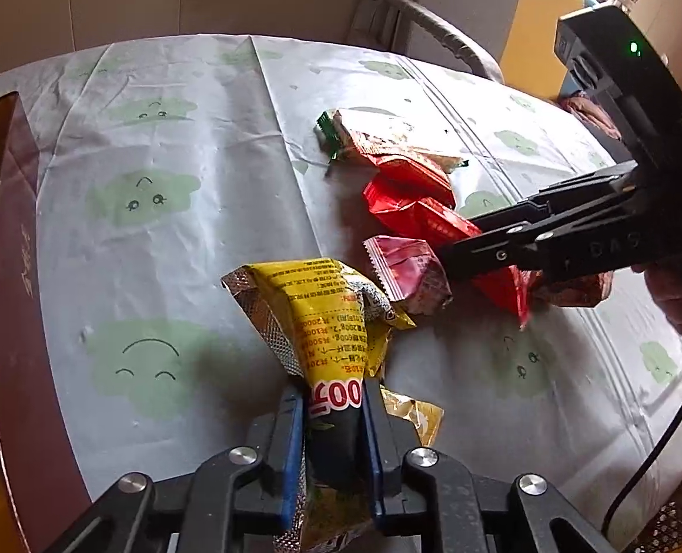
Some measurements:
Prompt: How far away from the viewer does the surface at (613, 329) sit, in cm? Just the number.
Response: 21.9

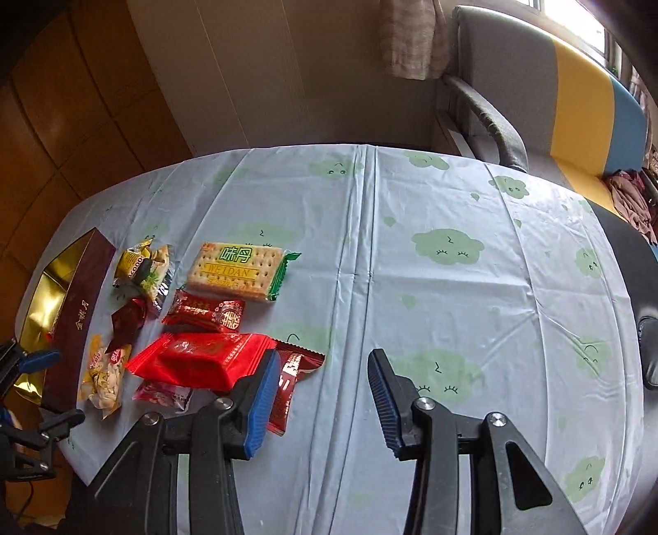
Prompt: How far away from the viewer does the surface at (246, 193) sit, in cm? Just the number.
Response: 29.1

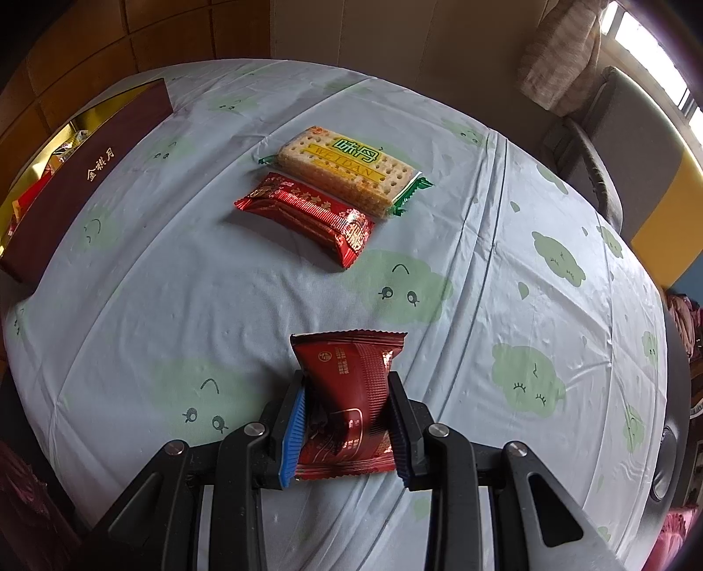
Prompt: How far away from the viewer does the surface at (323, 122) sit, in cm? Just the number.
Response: 20.6

